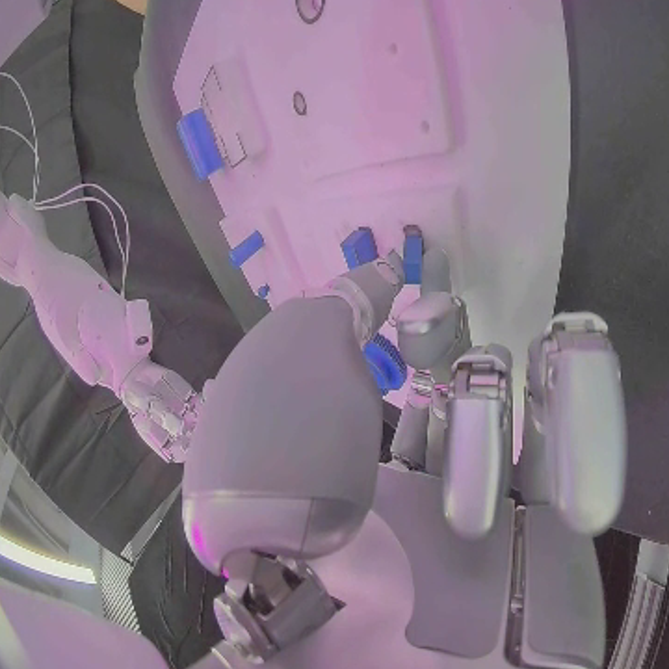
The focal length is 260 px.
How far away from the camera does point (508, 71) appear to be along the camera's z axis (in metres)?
0.058

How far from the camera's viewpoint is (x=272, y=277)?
11.98 inches

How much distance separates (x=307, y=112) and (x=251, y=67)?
0.227 ft

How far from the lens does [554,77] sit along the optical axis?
0.047 m

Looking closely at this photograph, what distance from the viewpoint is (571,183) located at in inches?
2.45

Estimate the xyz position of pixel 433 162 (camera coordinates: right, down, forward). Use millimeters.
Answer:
(45, -65, 102)

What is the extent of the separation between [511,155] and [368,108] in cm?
7.0

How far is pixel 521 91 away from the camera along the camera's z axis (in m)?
0.059

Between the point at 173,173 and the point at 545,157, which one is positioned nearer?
the point at 545,157

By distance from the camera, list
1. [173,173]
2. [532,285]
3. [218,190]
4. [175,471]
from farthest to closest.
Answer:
[175,471] → [173,173] → [218,190] → [532,285]

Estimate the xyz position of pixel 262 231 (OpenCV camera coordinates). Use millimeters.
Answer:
(-77, -85, 255)

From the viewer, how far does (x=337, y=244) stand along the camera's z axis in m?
0.188

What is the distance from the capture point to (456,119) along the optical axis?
8.3 cm

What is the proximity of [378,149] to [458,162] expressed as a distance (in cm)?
4.1

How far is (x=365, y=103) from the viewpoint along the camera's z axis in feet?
0.341

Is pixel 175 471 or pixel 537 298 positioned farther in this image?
pixel 175 471

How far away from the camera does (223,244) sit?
45.0cm

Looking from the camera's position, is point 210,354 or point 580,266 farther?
point 210,354

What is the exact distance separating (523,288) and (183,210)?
70.7 cm

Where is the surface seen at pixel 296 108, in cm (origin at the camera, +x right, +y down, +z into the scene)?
(-2.9, -11.3, 13.7)

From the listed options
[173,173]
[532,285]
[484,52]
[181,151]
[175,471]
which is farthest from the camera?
[175,471]

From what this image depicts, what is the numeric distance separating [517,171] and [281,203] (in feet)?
0.631

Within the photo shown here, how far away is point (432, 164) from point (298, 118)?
0.093 meters
